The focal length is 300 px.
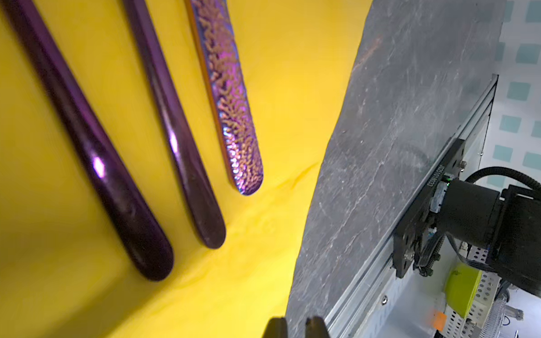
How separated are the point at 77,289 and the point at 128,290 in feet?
0.047

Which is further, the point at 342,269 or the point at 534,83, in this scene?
the point at 534,83

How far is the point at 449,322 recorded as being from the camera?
725 mm

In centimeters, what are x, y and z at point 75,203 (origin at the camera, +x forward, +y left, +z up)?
(8.0, 4.9, -0.8)

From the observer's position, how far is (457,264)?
62.3 cm

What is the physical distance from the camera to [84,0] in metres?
0.070

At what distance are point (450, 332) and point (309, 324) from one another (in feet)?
2.856

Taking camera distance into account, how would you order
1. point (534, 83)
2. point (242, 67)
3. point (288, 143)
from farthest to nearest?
point (534, 83) > point (288, 143) > point (242, 67)

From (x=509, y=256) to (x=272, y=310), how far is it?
0.255 metres

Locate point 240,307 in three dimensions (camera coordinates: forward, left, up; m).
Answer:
(0.140, 0.013, -0.058)

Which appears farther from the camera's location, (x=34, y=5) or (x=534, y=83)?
(x=534, y=83)

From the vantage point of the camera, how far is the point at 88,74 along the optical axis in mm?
75

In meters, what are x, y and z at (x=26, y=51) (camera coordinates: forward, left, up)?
(0.066, 0.050, 0.023)

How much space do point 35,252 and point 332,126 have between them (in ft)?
0.415

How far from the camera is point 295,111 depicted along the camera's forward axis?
0.435 feet

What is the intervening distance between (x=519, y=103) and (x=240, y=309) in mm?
601

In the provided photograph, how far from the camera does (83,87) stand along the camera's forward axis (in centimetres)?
7.5

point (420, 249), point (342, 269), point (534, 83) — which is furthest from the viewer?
point (534, 83)

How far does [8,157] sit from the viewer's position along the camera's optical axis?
0.226 ft

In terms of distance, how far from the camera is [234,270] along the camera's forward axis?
13.1cm

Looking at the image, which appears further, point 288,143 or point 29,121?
point 288,143

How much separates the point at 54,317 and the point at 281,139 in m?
0.090

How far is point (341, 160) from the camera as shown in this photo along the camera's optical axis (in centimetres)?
17.5
